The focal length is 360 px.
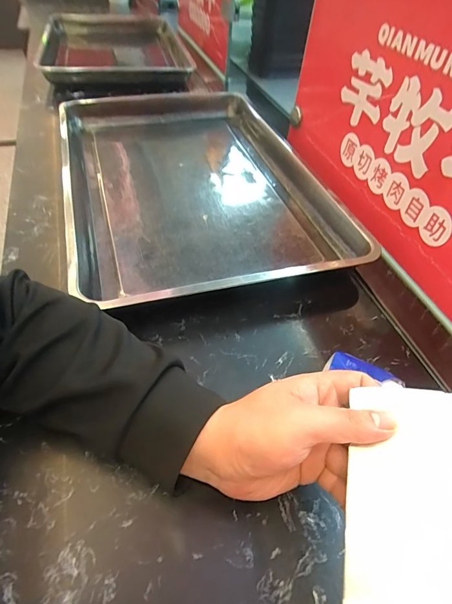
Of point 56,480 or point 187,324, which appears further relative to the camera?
point 187,324

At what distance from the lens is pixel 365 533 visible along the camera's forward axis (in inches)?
9.10

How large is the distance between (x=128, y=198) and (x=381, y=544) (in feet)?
1.720

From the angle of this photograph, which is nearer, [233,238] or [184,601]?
[184,601]

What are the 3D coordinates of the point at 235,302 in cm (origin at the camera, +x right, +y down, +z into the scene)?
(1.1, 0.0, 44.2)

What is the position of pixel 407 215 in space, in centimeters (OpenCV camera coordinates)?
(23.5, -11.1, 46.7)

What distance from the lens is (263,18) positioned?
816 mm

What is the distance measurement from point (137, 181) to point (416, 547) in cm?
57.4

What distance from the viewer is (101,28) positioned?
0.882 metres

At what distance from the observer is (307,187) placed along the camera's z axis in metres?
0.574

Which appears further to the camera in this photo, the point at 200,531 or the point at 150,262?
the point at 150,262

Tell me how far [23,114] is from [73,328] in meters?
0.621

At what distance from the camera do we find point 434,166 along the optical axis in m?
0.414

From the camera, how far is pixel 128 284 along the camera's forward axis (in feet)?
1.500

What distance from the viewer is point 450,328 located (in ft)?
1.408

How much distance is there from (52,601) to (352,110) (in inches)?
24.42

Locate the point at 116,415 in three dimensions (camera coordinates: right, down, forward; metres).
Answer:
(-0.083, 0.086, 0.275)

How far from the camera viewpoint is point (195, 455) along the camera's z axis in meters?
0.261

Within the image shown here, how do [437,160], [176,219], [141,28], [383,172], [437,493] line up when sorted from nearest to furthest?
[437,493] → [437,160] → [383,172] → [176,219] → [141,28]

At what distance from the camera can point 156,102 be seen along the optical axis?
0.689m

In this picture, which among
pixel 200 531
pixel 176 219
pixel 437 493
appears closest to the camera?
pixel 437 493

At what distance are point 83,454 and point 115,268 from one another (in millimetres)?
230

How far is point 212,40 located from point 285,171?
19.24 inches
